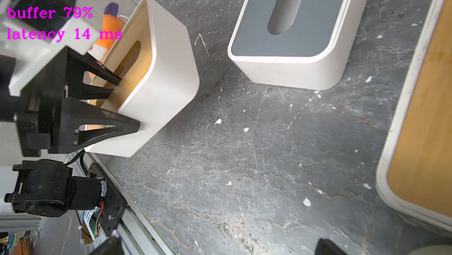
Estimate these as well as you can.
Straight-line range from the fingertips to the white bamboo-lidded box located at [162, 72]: 0.152 m.
